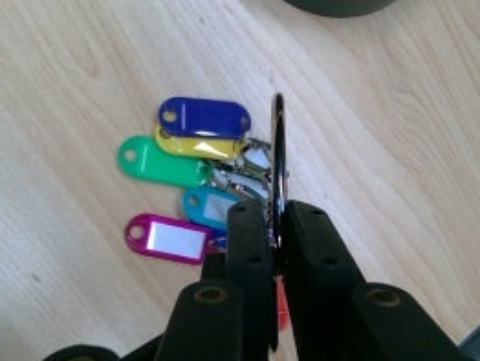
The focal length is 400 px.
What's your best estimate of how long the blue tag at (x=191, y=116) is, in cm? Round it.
~5 centimeters
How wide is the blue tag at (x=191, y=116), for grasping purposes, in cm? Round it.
~2 centimeters
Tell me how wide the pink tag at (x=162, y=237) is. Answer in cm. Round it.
~2 centimeters
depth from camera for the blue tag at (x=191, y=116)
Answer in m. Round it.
~0.20 meters
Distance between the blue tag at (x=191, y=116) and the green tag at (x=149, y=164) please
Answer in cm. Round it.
~3 centimeters
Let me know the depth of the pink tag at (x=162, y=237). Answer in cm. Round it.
~20 centimeters
